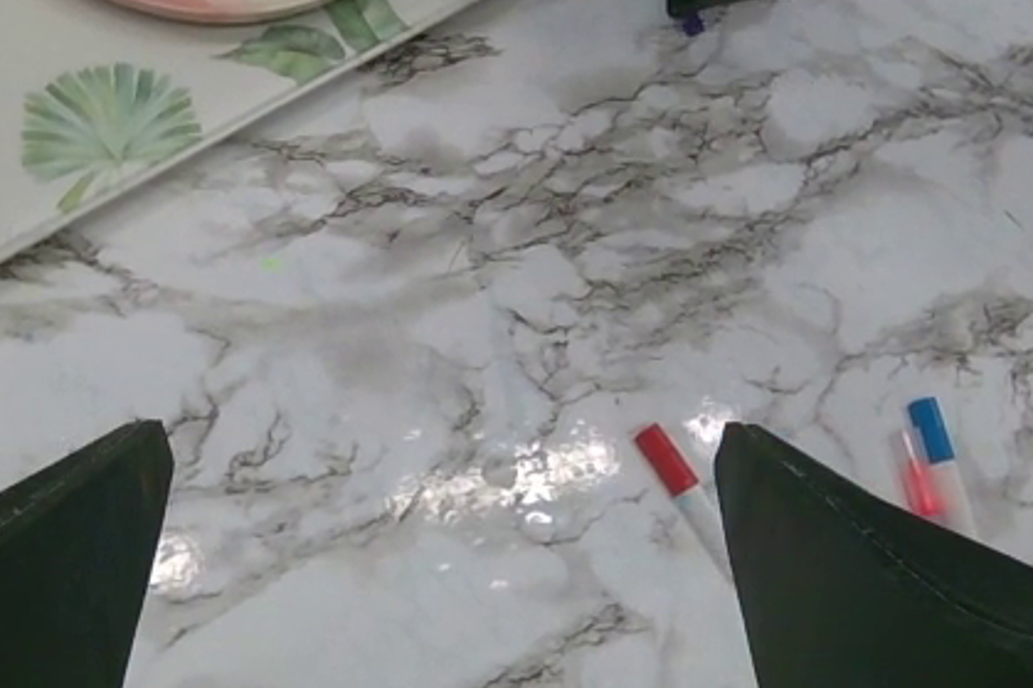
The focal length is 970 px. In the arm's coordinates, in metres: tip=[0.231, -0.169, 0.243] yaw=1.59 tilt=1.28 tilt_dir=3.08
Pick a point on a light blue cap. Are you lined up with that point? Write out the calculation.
Light blue cap: pixel (925, 410)
Where the gripper would land, going straight down: (304, 614)
Offset right in the image ≈ 0.274 m
Offset up in the image ≈ 0.097 m
Image right, in the arm's axes = (cos(yaw), sin(yaw)) = (cos(1.59), sin(1.59)) = (-0.019, 1.000)
Image up, in the arm's axes = (-sin(yaw), cos(yaw)) = (-1.000, -0.019)
Move = offset right × image right + offset up × image up = 0.274 × (-0.019, 1.000) + 0.097 × (-1.000, -0.019) = (-0.102, 0.272) m
New position = tip + move = (0.231, -0.169) + (-0.102, 0.272) = (0.129, 0.103) m
Distance to move = √((-0.102)² + 0.272²) = 0.290 m
Lined up (within 0.02 m)? 0.290 ≥ 0.02, so no
